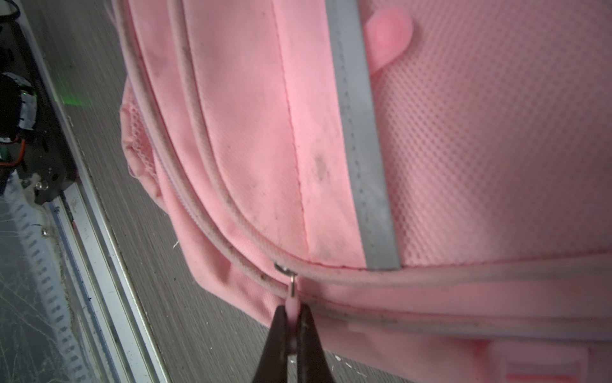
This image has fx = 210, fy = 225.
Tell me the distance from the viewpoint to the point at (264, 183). 7.9 centimetres
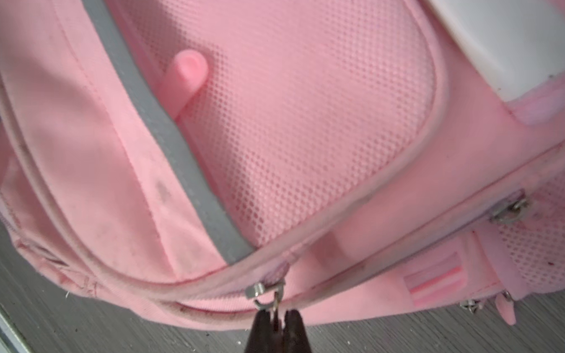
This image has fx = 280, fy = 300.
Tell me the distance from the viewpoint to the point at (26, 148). 10.7 centimetres
